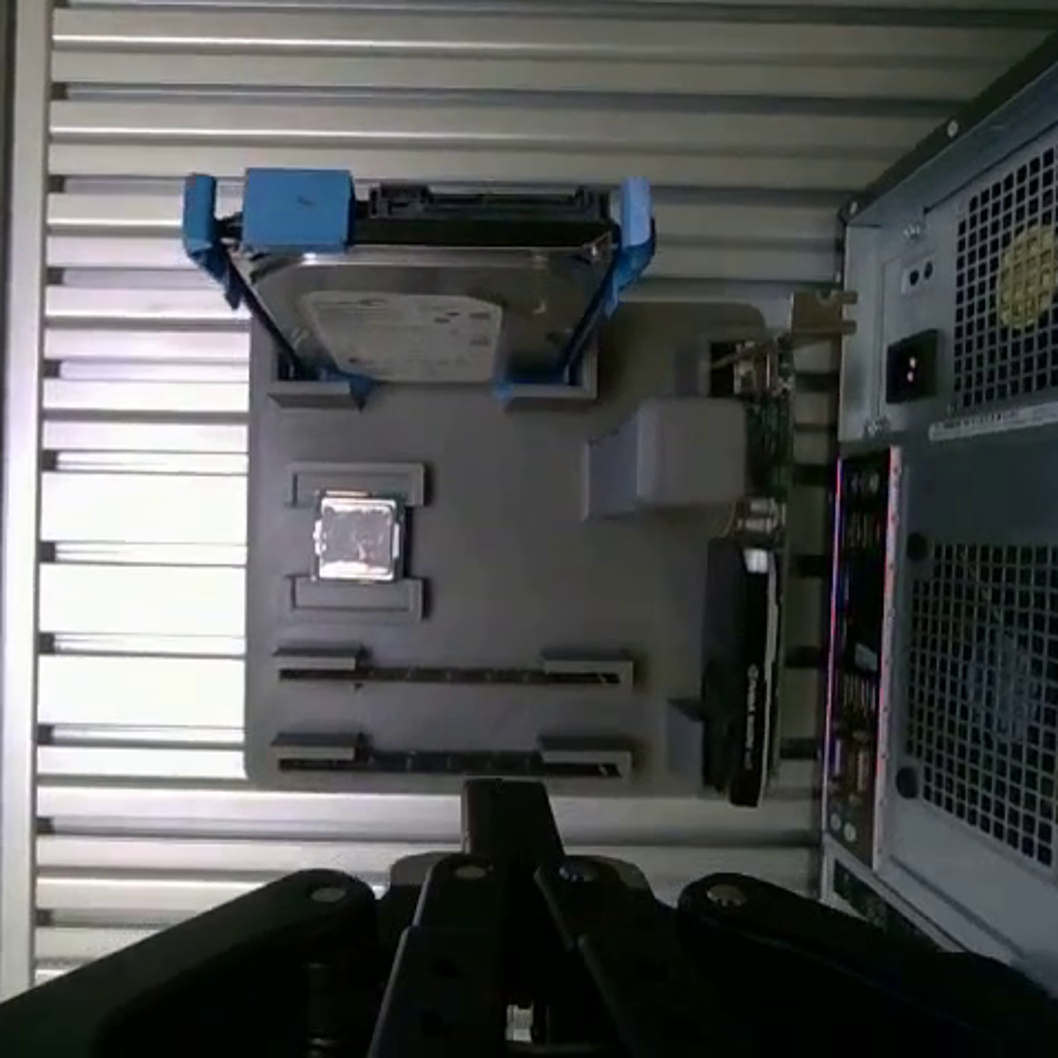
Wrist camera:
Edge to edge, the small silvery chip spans 35 mm.
